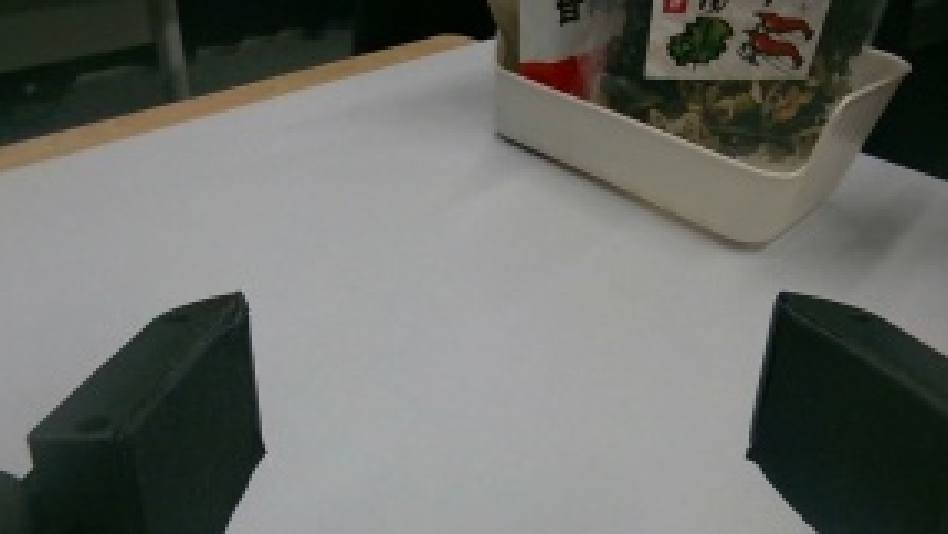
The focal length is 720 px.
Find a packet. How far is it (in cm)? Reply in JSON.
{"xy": [711, 54], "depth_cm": 42.0}
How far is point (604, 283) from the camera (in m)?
0.388
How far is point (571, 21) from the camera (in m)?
0.455
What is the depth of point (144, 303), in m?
0.336
